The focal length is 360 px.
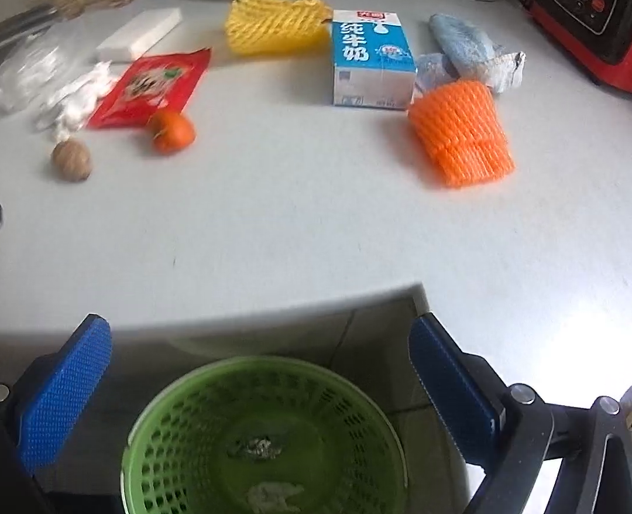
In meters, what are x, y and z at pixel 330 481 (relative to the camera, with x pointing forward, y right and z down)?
(0.491, 0.037, 0.354)

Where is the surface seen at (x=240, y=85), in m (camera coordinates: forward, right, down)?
(0.284, -0.063, -0.149)

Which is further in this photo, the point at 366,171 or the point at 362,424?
the point at 362,424

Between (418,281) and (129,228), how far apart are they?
184 mm

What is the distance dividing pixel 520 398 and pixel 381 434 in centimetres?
26.7

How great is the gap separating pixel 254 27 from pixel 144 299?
9.65 inches

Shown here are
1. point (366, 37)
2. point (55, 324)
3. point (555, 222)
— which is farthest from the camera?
point (366, 37)

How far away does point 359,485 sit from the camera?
0.394 m

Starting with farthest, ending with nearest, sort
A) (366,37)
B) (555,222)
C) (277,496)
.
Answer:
1. (277,496)
2. (366,37)
3. (555,222)

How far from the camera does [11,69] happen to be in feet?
0.865

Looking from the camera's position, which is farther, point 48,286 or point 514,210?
point 514,210

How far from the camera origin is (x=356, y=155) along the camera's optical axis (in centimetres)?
24.7

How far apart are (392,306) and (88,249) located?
0.202 metres

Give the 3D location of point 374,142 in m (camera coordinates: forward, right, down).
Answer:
(0.254, 0.045, -0.082)

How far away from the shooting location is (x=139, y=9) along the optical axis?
1.260 ft

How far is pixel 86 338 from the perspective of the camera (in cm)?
8.5

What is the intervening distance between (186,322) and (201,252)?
1.73 inches

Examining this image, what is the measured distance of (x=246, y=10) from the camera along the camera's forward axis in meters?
0.273

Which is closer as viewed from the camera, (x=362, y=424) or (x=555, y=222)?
(x=555, y=222)

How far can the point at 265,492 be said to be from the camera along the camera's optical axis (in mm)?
475

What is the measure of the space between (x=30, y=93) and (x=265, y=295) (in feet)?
1.156

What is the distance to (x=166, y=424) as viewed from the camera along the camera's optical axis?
1.085 feet

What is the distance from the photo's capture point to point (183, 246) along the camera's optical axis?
21.0 cm
